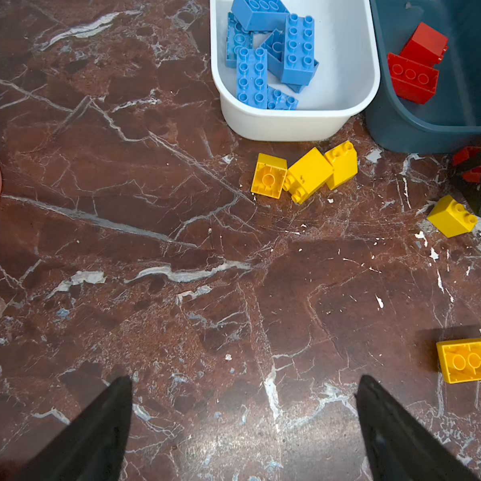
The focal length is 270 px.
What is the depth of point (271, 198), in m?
0.296
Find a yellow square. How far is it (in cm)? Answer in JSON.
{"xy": [270, 172], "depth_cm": 27.7}
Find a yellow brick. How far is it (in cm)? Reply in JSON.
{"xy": [473, 359], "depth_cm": 26.0}
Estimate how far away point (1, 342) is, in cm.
24.7
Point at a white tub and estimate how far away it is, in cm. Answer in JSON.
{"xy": [340, 92], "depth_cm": 31.5}
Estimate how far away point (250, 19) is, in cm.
29.0
